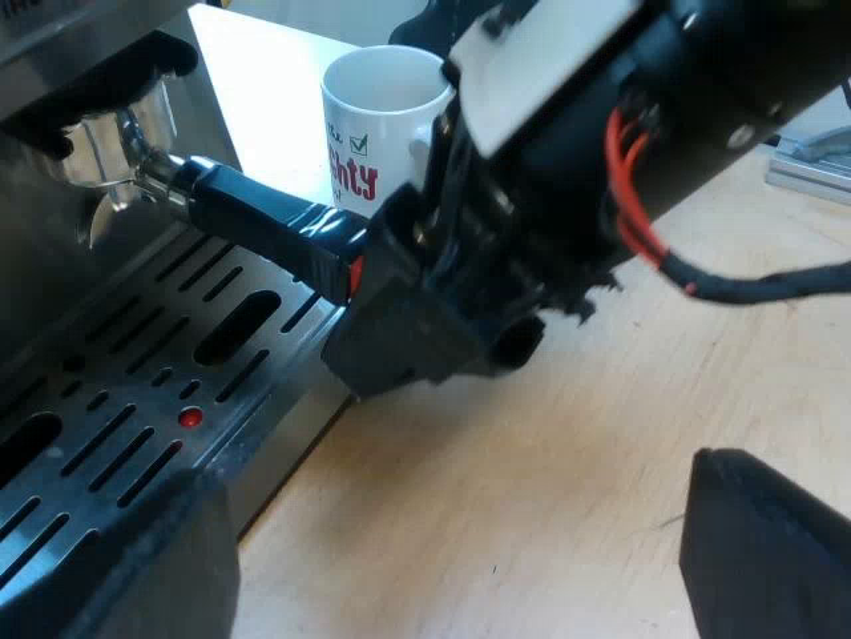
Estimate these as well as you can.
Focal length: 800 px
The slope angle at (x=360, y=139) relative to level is 88 degrees.
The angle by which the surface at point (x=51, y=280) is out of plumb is 3 degrees.
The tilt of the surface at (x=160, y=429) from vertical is 88 degrees.
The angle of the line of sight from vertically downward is 45 degrees.
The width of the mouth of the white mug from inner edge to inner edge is 7.6 centimetres.
